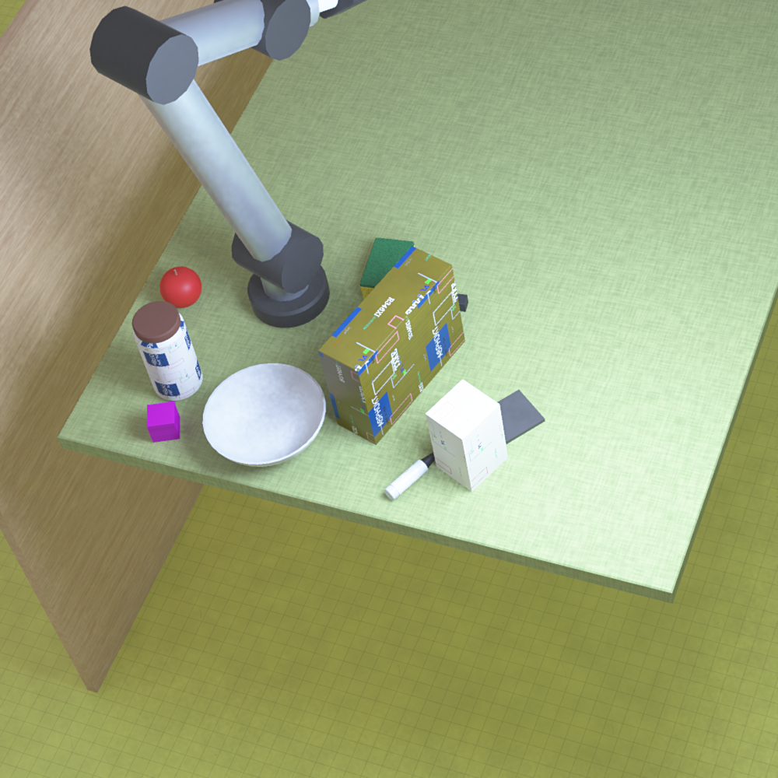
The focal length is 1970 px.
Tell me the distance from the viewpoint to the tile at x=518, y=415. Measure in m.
2.68 m.
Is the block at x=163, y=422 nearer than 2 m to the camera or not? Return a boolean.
False
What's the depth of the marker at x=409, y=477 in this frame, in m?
2.62 m.
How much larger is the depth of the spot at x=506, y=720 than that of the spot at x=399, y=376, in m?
0.68 m.
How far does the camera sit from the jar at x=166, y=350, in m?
2.69 m.
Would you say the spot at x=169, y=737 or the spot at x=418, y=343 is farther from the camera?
The spot at x=169, y=737.
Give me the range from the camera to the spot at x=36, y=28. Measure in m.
2.82 m.
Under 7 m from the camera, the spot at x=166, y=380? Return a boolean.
True
